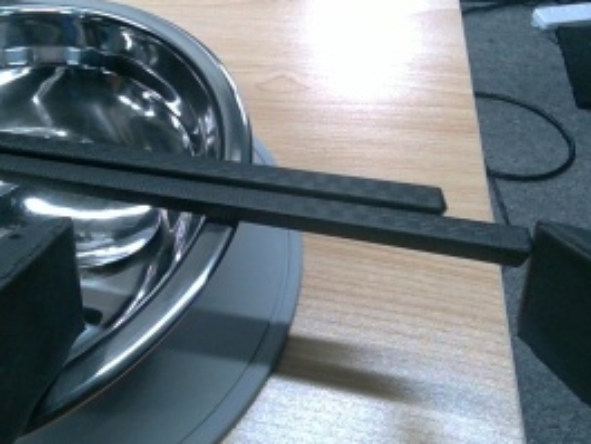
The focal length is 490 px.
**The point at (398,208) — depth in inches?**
3.4

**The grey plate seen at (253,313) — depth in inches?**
5.4

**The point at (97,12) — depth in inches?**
5.6

